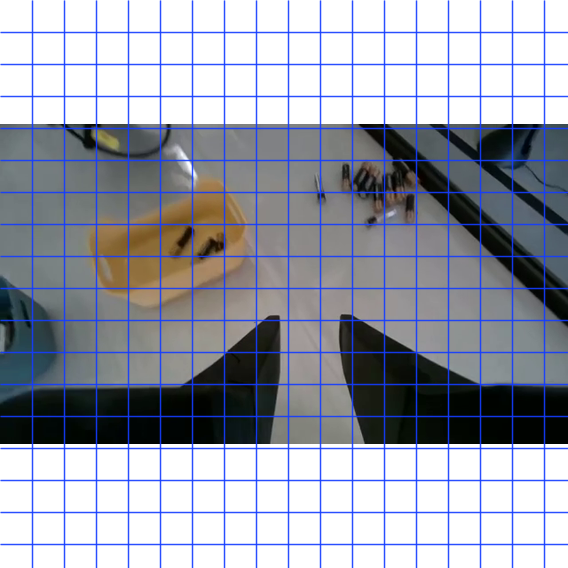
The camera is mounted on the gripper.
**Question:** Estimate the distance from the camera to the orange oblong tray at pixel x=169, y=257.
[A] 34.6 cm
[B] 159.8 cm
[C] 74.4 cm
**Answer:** A

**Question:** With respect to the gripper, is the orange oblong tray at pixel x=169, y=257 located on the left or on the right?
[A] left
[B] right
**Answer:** A

